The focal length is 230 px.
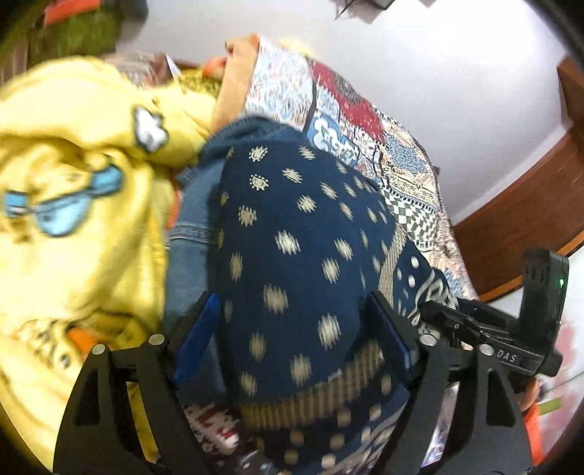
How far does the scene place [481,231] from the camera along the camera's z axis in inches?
62.12

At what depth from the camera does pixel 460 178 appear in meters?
1.47

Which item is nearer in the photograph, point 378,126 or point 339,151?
point 339,151

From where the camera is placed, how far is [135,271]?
0.13 m

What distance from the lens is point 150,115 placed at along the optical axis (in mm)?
142

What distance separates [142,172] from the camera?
138 millimetres

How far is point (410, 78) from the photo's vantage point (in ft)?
2.93

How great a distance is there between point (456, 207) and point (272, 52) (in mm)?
2258

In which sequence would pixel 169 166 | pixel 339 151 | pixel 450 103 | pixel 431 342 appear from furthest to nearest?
pixel 450 103, pixel 339 151, pixel 169 166, pixel 431 342

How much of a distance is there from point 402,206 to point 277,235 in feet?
1.05

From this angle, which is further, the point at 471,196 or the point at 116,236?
the point at 471,196

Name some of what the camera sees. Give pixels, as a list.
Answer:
- navy printed garment (292, 234)

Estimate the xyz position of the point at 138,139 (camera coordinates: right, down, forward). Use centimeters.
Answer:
(-10.9, -6.8, 12.0)

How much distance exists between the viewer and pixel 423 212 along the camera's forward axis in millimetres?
391

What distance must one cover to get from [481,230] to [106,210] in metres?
2.42

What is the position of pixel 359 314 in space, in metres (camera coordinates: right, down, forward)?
(0.034, 0.040, 0.105)

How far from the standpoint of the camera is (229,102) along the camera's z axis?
8.68 inches

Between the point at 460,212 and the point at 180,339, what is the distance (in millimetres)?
2535
